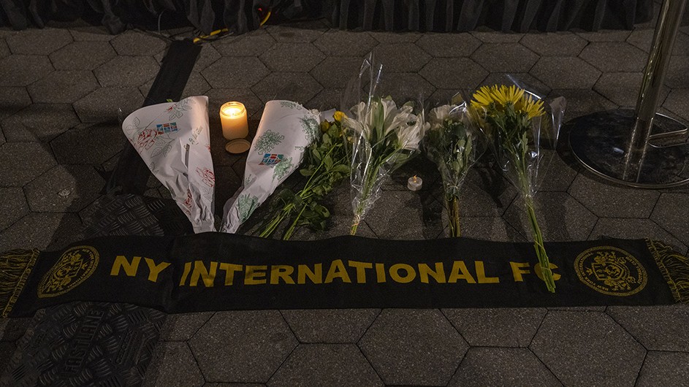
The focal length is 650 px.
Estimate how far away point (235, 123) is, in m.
2.287
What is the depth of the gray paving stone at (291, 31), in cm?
293.9
